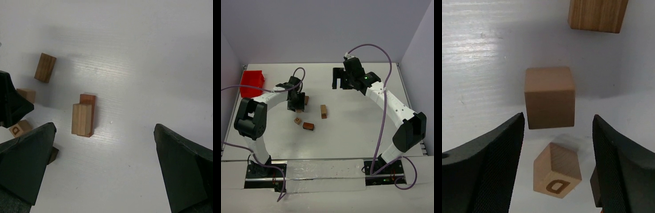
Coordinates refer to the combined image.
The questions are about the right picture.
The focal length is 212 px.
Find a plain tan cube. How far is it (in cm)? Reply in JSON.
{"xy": [549, 97], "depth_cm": 12.4}
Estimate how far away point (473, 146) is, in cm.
8.7
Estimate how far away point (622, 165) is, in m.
0.067
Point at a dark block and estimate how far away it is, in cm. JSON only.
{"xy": [594, 187], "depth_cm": 21.1}
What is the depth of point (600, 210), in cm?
25.9
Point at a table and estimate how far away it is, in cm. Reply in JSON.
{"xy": [604, 106], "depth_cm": 17.1}
